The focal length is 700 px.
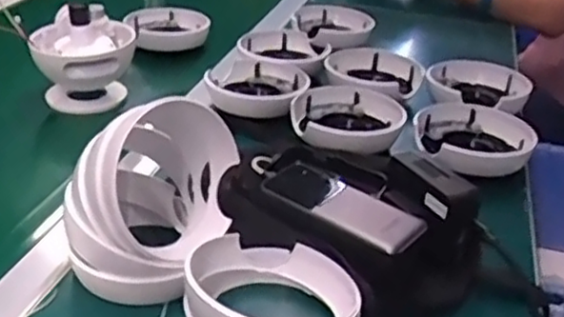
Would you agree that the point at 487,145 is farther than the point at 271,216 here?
Yes

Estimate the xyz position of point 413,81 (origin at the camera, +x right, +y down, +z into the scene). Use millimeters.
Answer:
(160, -94, 860)

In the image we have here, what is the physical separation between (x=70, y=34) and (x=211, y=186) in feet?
1.130

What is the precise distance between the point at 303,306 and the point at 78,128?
0.412 metres

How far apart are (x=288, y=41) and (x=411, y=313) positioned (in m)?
0.536

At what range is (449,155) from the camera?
2.224 feet

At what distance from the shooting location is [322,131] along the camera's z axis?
68.8cm

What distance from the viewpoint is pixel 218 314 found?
423 mm

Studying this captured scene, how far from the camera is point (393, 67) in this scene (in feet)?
2.914

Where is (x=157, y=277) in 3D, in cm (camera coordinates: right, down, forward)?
(-8.6, 8.3, 48.4)

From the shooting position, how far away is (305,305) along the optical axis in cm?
52.7

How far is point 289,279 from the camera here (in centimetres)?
52.0

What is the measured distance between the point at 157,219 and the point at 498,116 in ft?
1.281

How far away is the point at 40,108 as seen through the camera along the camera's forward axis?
0.799 meters

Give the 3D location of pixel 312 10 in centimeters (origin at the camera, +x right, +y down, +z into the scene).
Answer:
(4.7, -22.4, 106.4)

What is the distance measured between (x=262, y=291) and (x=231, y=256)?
0.038 m

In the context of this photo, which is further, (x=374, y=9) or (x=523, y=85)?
(x=374, y=9)

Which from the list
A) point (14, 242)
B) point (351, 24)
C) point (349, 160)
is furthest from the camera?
point (351, 24)

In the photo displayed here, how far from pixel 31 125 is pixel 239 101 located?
251mm

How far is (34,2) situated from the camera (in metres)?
1.456

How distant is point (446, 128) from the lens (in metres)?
0.736

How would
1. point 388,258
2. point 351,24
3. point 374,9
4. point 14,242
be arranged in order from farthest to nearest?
point 374,9
point 351,24
point 14,242
point 388,258

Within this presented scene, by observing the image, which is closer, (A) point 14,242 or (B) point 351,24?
(A) point 14,242
